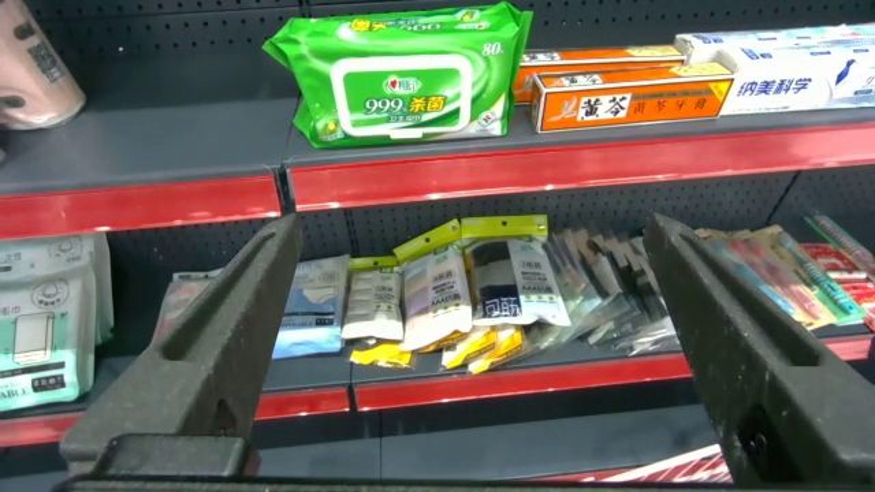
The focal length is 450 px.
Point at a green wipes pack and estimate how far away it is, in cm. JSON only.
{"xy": [405, 74], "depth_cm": 36.1}
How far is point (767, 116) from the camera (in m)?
0.437
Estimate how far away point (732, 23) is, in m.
0.623
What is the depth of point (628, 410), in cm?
103.8
